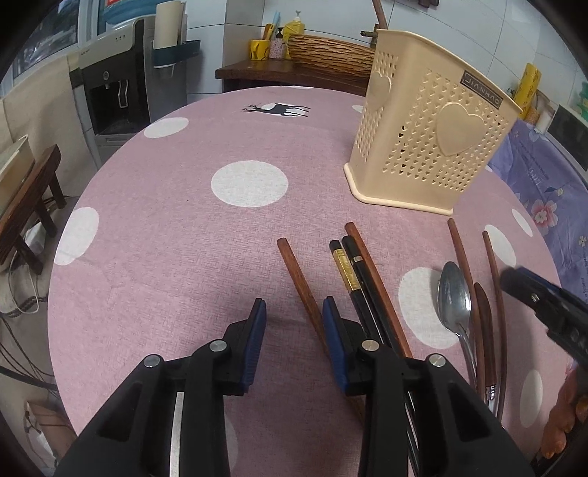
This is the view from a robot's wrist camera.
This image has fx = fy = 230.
Work out how far the metal spoon at (454, 297) is from the woven basket at (326, 55). Answer in centimeters. A rough figure will do. approximately 75 cm
please estimate depth for the cream perforated utensil holder at (428, 137)
Answer in centimeters. A rough figure will do. approximately 14 cm
From this vantage point, how far off is the dark wooden utensil at (483, 315)? Answer in centimeters. A rough figure will do. approximately 13 cm
How far away from the viewer does the woven basket at (326, 55) sit? Answer in centimeters. A rough figure will do. approximately 51 cm
Relative to the camera, is the surface at (377, 352) farther off than the metal spoon at (454, 297)? no
Going by depth from the camera, is the surface at (272, 68) the nearer one relative to the round table at (165, 228)? no
So how far away from us is the surface at (417, 238) in this picture? Answer in centimeters. A rough figure will do. approximately 18 cm
Depth estimate for the surface at (243, 266), please. Answer in centimeters. A rough figure will do. approximately 14 cm
